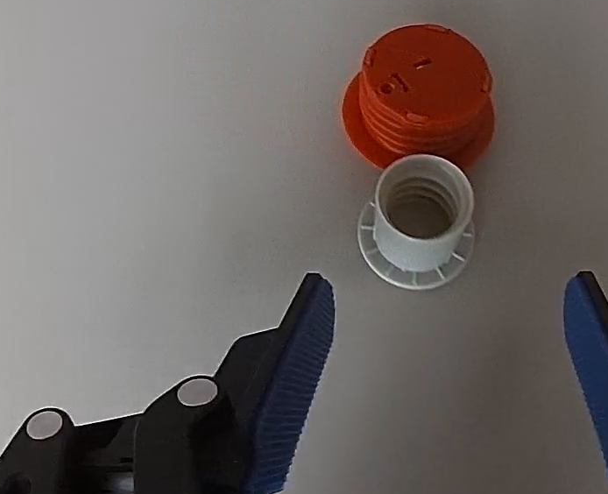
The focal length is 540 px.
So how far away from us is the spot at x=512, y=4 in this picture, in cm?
18.2cm
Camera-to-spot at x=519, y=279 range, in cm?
14.4cm
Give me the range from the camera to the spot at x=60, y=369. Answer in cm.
14.5cm
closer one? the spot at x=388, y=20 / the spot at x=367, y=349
the spot at x=367, y=349
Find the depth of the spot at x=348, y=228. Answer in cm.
15.4cm
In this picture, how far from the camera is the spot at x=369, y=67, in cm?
13.6cm
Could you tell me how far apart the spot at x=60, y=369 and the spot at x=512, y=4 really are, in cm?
20.4cm
